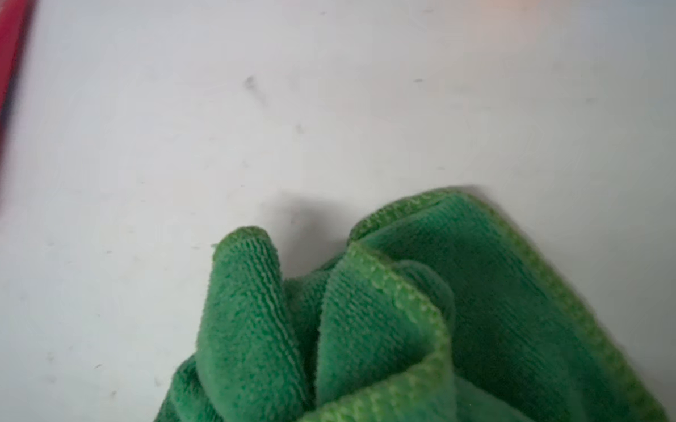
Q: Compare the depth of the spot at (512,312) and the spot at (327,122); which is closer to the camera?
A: spot at (512,312)
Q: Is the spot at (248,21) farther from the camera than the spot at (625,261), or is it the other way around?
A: spot at (248,21)
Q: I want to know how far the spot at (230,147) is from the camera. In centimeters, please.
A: 12.7
